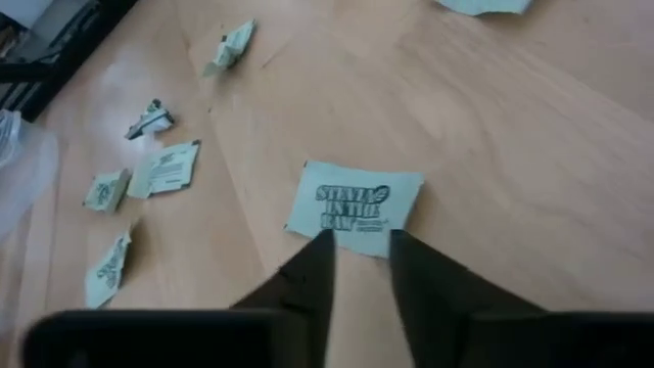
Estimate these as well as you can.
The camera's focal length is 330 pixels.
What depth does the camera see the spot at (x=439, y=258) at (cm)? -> Approximately 8 centimetres.
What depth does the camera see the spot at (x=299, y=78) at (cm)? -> Approximately 19 centimetres.
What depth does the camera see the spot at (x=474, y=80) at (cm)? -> Approximately 13 centimetres.
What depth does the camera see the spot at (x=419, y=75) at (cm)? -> Approximately 14 centimetres.
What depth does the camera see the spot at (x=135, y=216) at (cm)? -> Approximately 23 centimetres.
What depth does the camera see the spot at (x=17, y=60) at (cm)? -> Approximately 42 centimetres.
